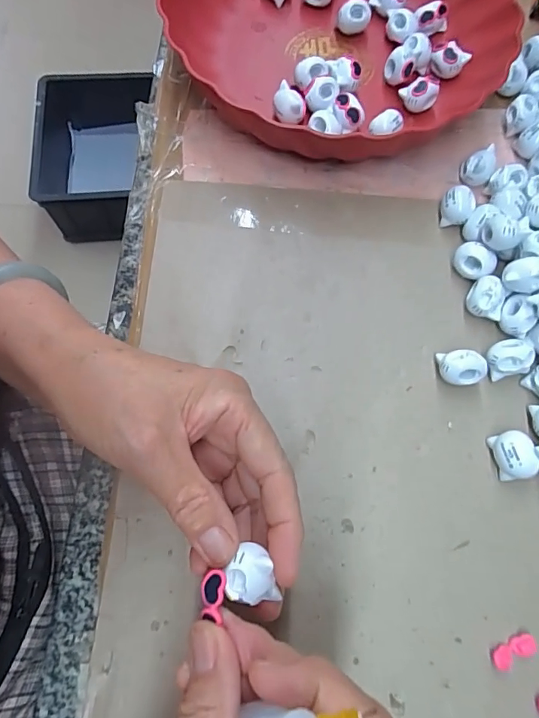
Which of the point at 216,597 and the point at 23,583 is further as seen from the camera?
the point at 23,583

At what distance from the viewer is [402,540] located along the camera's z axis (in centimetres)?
23.7

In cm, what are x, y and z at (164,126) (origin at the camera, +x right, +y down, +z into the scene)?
(-7.7, -16.9, 32.5)

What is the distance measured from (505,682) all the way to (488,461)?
107 millimetres

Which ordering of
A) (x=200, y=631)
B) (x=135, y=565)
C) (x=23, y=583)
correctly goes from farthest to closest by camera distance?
(x=23, y=583) → (x=135, y=565) → (x=200, y=631)

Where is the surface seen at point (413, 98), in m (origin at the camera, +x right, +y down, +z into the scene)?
(0.105, -0.190, 0.325)

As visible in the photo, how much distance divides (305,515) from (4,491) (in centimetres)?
18.3

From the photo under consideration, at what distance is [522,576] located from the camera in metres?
0.236

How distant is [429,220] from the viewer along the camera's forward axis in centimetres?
31.1

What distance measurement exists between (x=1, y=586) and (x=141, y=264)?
0.210 m

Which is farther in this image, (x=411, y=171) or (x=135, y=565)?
(x=411, y=171)

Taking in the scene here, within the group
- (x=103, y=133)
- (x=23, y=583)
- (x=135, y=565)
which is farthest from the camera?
(x=103, y=133)

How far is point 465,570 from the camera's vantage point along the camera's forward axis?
0.769ft

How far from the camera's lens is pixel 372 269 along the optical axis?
0.298 meters

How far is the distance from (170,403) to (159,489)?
0.034 metres

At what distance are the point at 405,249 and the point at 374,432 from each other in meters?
0.130

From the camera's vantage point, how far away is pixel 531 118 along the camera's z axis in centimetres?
32.3

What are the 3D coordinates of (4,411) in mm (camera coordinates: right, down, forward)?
(-177, 35, 297)

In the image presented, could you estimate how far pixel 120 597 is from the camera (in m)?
0.225

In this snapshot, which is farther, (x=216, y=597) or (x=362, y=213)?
(x=362, y=213)

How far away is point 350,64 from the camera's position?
323 mm

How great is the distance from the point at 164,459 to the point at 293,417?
98 mm

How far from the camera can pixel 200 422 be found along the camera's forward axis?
0.188 meters
